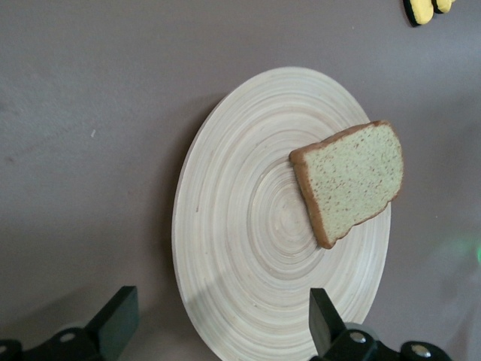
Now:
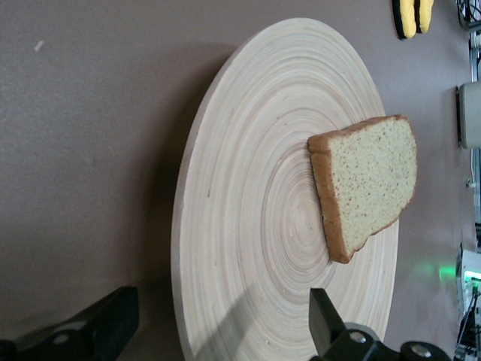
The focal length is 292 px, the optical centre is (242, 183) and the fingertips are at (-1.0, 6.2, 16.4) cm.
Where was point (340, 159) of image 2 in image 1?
[316, 167]
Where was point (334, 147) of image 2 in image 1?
[309, 159]
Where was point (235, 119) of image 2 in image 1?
[215, 157]
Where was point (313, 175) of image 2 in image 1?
[297, 180]
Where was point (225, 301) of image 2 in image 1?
[215, 275]
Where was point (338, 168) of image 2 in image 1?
[316, 175]
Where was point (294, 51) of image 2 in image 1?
[266, 94]
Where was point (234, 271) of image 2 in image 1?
[224, 257]
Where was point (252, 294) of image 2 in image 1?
[240, 272]
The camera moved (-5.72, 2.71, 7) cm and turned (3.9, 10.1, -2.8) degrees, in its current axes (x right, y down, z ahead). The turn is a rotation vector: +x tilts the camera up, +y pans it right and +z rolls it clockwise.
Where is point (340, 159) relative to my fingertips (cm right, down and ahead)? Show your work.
Match in image 1: (316, 167)
Lens distortion: small
Without the rotation = (316, 167) rotated by (-3.9, -10.1, 2.8) degrees = (263, 189)
Parallax in x = 263 - 340 = -77 px
Pixels from centre = 263 - 242 = 21 px
Depth = (focal length × move right - pixels from centre × move ahead) / parallax = (292 × (-5.72) - 21 × 7) / (-77) = (-1670.24 - 147) / (-77) = -1817.24 / (-77) = 23.6 cm
Right of the camera = (x - centre x) × depth / focal length = (340 - 242) × 23.6 / 292 = 7.9 cm
Down from the camera = (y - centre y) × depth / focal length = (159 - 183) × 23.6 / 292 = -1.9 cm
From the fingertips = (right, down, depth) - fingertips = (7.9, -1.9, 23.6) - (-1.0, 6.2, 16.4) = (8.9, -8.1, 7.2) cm
If I closed now, would that point be between the fingertips? no
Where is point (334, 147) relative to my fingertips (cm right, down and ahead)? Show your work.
Match in image 1: (309, 159)
Lens distortion: small
Without the rotation = (309, 159) rotated by (-3.9, -10.1, 2.8) degrees = (257, 181)
Parallax in x = 257 - 334 = -77 px
Pixels from centre = 257 - 242 = 15 px
Depth = (focal length × move right - pixels from centre × move ahead) / parallax = (292 × (-5.72) - 15 × 7) / (-77) = (-1670.24 - 105) / (-77) = -1775.24 / (-77) = 23.1 cm
Right of the camera = (x - centre x) × depth / focal length = (334 - 242) × 23.1 / 292 = 7.3 cm
Down from the camera = (y - centre y) × depth / focal length = (147 - 183) × 23.1 / 292 = -2.8 cm
From the fingertips = (right, down, depth) - fingertips = (7.3, -2.8, 23.1) - (-1.0, 6.2, 16.4) = (8.3, -9.0, 6.7) cm
If I closed now, would that point be between the fingertips? no
